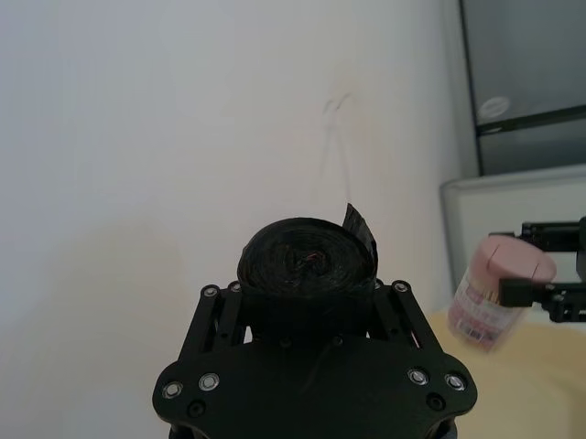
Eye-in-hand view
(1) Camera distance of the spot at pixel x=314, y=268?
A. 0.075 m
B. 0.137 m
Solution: B
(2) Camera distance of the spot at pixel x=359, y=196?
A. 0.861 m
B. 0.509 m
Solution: B
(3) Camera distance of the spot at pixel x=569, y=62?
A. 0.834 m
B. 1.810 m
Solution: A
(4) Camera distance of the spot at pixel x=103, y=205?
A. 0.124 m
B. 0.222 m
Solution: B
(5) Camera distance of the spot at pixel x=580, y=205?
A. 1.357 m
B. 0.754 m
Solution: B
